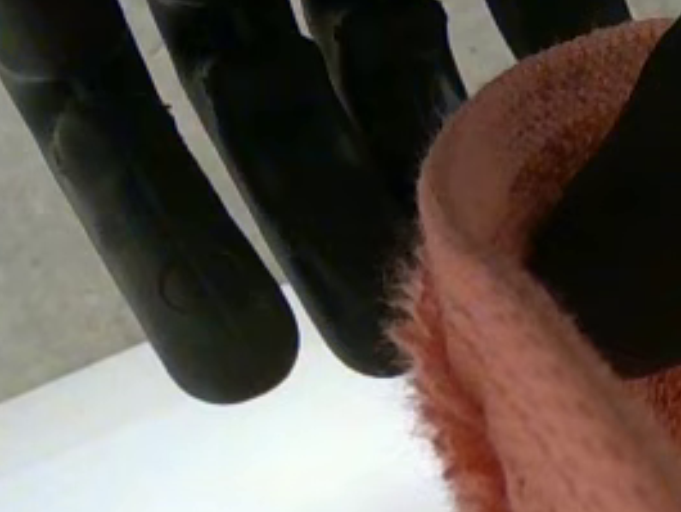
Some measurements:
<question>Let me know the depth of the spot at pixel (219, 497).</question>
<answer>374 mm</answer>
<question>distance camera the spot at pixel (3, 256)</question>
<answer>617 mm</answer>
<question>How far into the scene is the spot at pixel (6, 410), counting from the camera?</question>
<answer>612 mm</answer>
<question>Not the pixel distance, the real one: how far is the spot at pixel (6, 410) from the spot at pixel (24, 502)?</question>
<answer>170 mm</answer>
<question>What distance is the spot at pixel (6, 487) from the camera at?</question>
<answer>480 mm</answer>
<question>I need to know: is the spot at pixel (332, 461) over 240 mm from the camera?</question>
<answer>yes</answer>
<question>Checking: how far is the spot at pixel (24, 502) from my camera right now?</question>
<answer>452 mm</answer>
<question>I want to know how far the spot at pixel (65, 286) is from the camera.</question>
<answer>623 mm</answer>
